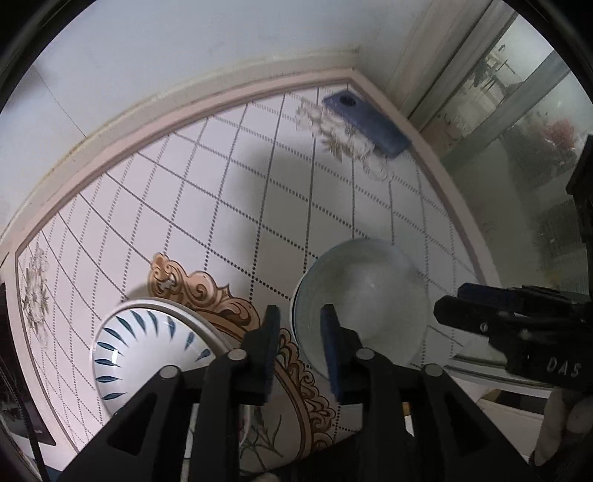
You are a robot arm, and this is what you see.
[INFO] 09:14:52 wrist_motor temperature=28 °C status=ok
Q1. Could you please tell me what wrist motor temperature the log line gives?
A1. 28 °C

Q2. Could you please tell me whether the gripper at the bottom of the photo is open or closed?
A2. The gripper is open.

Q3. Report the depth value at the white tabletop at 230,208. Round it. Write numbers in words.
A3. Twenty-seven centimetres.

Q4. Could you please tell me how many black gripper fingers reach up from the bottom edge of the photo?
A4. There are two black gripper fingers reaching up from the bottom edge.

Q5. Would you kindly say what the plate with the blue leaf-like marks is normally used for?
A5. Serving food

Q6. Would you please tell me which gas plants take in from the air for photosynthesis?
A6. Plants take in carbon dioxide for photosynthesis.

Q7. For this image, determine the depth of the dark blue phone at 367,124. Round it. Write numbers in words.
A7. Thirty-two centimetres.

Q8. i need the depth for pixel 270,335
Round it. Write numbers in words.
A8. Nine centimetres.

